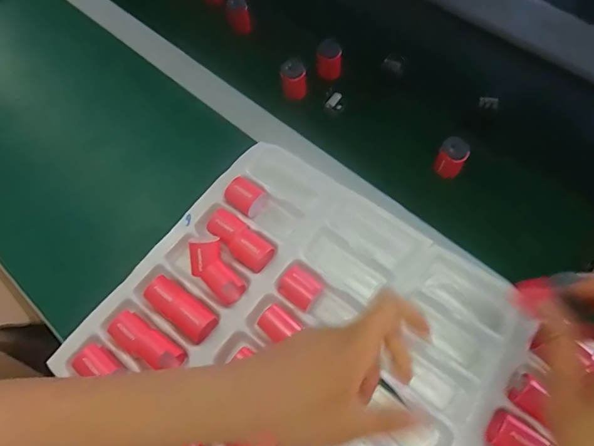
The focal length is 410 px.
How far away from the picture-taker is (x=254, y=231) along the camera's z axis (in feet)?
1.40

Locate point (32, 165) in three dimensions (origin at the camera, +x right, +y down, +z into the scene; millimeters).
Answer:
(-345, -76, 537)

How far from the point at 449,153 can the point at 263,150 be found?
20.5 cm

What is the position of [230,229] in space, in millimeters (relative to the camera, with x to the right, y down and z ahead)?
(-67, 7, 417)

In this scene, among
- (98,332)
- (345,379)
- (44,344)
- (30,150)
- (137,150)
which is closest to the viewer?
(345,379)

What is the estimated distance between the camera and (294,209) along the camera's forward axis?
1.473 ft

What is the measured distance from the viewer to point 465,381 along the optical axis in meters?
0.36

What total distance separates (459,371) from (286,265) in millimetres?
185

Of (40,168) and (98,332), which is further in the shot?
(40,168)

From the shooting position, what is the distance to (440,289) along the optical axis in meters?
0.41

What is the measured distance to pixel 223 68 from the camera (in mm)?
673

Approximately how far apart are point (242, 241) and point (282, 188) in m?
0.08

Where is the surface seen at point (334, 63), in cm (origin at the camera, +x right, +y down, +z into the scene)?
(4.9, -20.6, 53.0)

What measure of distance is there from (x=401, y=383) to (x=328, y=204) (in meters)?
0.20

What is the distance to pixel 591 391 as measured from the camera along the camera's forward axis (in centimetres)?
23.4

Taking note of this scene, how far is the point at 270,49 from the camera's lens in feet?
2.16

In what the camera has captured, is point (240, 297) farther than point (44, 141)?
No

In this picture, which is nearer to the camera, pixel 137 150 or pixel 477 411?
pixel 477 411

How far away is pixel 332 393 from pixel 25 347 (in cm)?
35.0

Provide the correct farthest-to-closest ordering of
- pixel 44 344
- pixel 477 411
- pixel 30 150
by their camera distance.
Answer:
1. pixel 30 150
2. pixel 44 344
3. pixel 477 411

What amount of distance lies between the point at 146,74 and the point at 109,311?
1.095 ft

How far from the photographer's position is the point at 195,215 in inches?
17.31

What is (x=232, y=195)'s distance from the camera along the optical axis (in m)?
0.44
